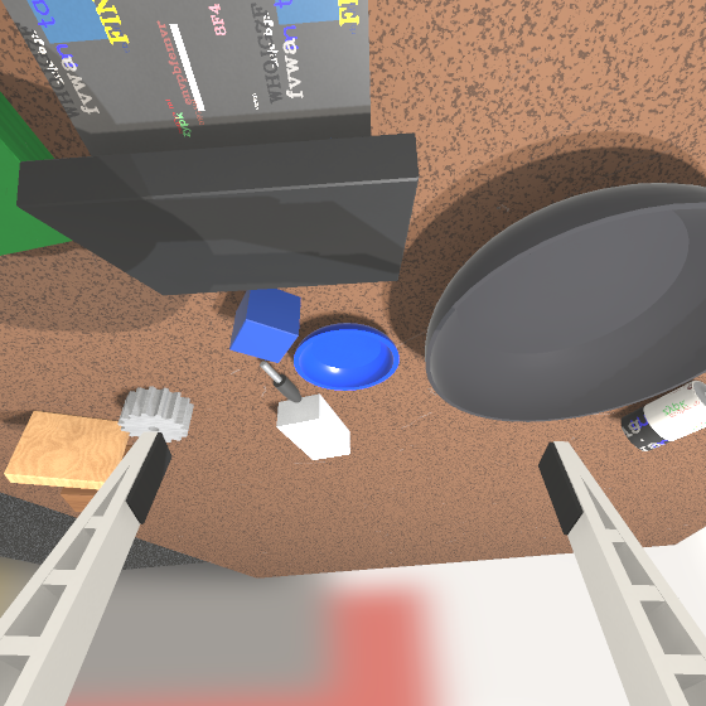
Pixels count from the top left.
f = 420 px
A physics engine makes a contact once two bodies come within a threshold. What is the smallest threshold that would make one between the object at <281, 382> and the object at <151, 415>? Around 5.9 cm
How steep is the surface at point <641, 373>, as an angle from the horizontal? Around 70 degrees
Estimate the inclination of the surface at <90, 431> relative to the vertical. Around 0 degrees
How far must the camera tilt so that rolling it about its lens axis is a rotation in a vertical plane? Around 36 degrees
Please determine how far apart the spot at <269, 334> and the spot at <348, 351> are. Around 5.6 cm
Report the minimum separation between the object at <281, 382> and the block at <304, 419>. Around 0.6 cm
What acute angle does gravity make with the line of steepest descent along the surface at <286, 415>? Around 0 degrees
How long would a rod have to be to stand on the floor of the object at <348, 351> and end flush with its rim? Around 0.9 cm
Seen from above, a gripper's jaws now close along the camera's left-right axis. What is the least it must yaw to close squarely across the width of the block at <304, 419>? Around 18 degrees
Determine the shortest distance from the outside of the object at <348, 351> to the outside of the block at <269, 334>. Around 0.9 cm
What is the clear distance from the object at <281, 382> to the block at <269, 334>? Around 2.8 cm
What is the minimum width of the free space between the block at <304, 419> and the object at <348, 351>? Around 2.4 cm
